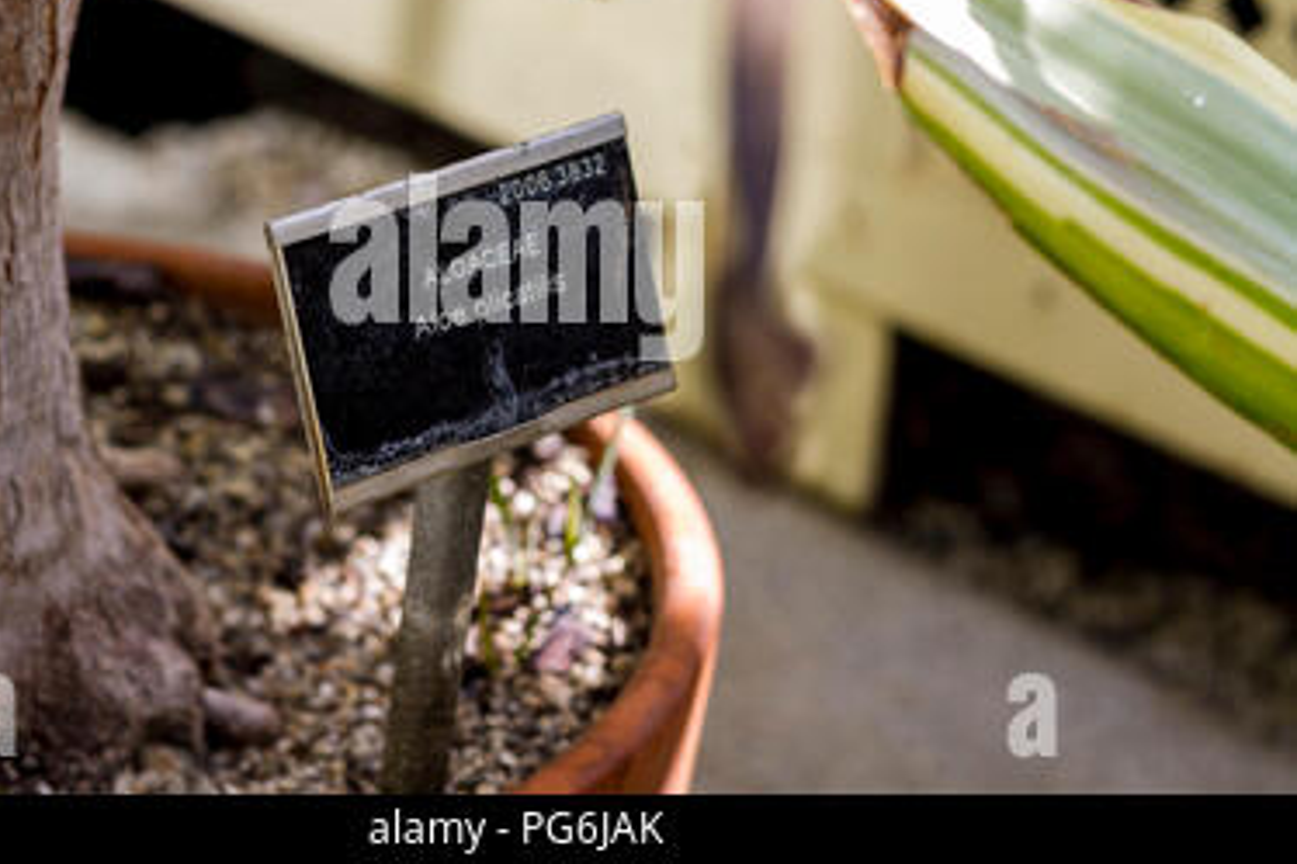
### depth of the metal stake
Around 73.4 cm.

### What's the grasp width for the black label sign?
Looks like 8.4 cm.

### From this vantage point, how far off is the black label sign?
I'd estimate 69.4 cm.

